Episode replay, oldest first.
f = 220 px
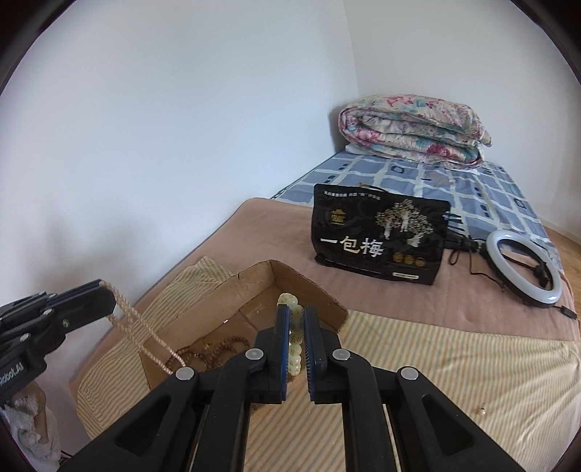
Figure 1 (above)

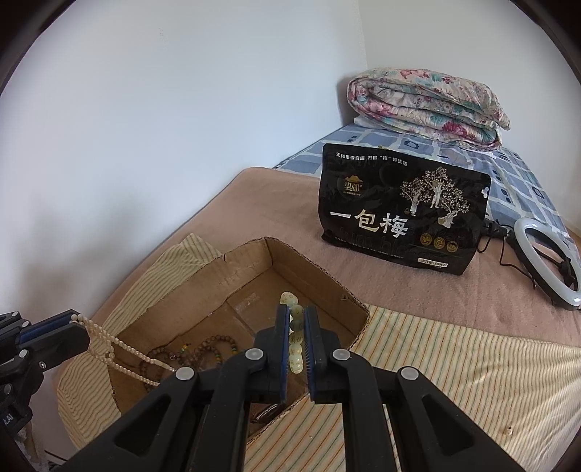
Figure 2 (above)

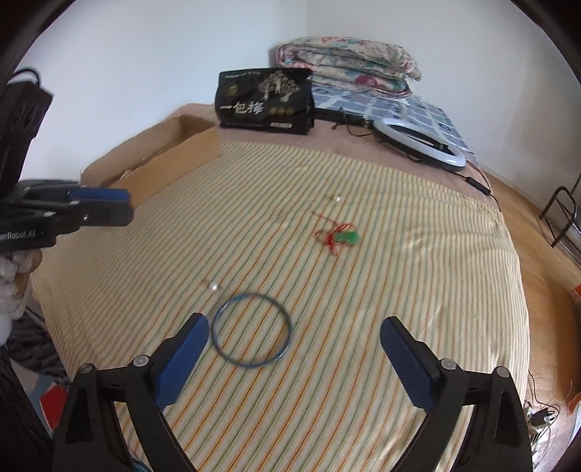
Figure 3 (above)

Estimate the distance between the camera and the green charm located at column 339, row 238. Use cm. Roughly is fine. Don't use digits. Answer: twenty-five centimetres
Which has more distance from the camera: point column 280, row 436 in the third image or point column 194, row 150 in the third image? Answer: point column 194, row 150 in the third image
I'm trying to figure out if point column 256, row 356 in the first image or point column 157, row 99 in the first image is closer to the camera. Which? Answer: point column 256, row 356 in the first image
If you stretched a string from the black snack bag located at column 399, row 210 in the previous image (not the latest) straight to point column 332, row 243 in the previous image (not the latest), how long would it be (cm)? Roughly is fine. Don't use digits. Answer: twelve centimetres
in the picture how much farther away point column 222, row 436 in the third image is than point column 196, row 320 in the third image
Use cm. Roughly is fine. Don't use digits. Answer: three centimetres
